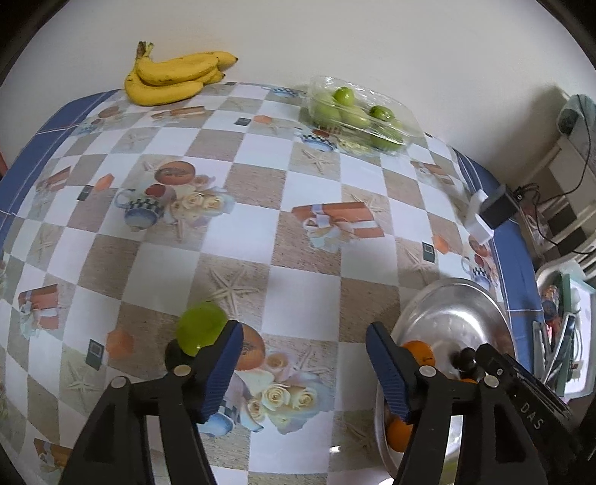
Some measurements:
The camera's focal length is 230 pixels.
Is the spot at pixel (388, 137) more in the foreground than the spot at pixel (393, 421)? no
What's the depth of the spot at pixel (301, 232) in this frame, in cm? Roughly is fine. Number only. 24
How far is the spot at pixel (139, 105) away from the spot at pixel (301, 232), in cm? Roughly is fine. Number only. 40
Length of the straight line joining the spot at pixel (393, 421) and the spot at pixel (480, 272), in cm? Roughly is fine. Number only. 25
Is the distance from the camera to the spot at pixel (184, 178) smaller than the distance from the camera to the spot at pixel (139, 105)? yes
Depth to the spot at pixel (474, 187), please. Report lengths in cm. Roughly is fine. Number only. 39
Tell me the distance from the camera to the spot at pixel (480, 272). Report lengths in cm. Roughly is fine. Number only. 27
